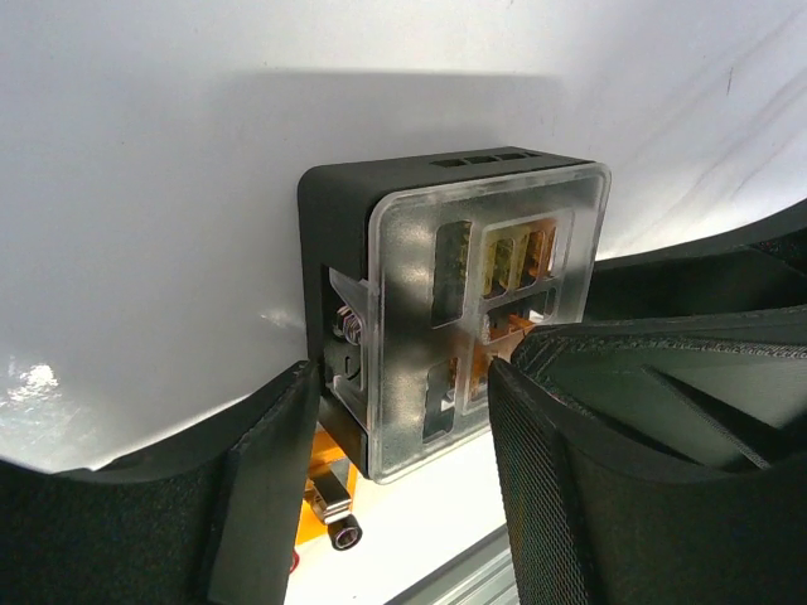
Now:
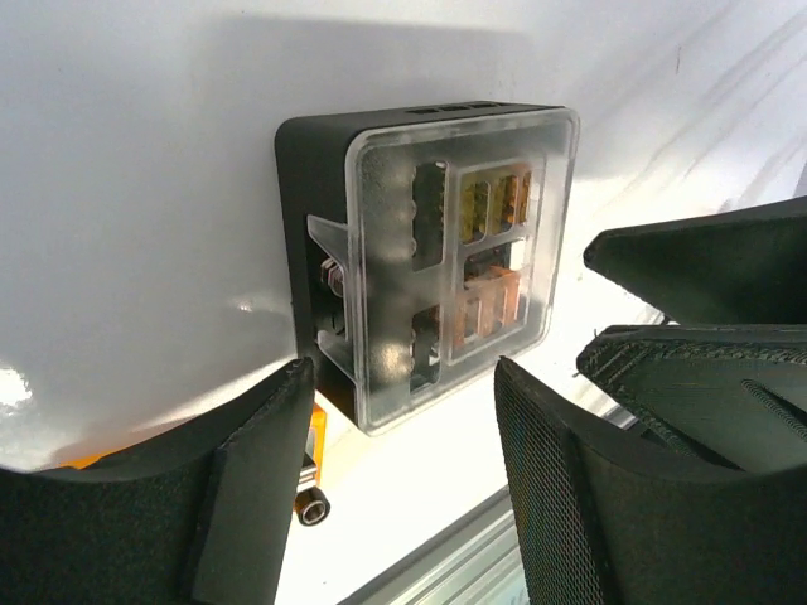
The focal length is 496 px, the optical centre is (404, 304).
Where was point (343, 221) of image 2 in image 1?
[364, 278]
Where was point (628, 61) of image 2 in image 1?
[668, 85]
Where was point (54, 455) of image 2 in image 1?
hidden
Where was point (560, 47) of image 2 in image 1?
[596, 78]
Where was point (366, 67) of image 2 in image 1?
[396, 113]
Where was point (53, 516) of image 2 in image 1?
on the gripper
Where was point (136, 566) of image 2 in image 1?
on the gripper
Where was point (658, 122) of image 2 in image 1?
[699, 144]
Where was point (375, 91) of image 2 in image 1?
[405, 135]
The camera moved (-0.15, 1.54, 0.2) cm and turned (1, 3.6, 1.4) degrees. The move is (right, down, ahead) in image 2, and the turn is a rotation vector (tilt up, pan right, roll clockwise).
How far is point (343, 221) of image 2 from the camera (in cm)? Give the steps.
Same point in image 1: (364, 278)
Lens distortion: small
Without the rotation = (364, 278) rotated by (-1, -3.6, -1.4) degrees = (332, 288)
Shift in y = 288 - 221 = 67 px
Pixels from centre = 288 - 304 = -16 px
Depth = (focal length * move down - pixels from centre * move ahead) / shift = (496 * 1.54 - (-16) * 0.2) / 67 = (763.84 - (-3.2)) / 67 = 767.04 / 67 = 11.4 cm
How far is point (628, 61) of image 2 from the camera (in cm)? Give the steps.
Same point in image 1: (668, 85)
Lens distortion: small
Without the rotation = (668, 85) rotated by (-1, -3.6, -1.4) degrees = (622, 96)
Shift in y = 96 - 61 = 35 px
Pixels from centre = 96 - 304 = -208 px
Depth = (focal length * move down - pixels from centre * move ahead) / shift = (496 * 1.54 - (-208) * 0.2) / 35 = (763.84 - (-41.6)) / 35 = 805.44 / 35 = 23.0 cm
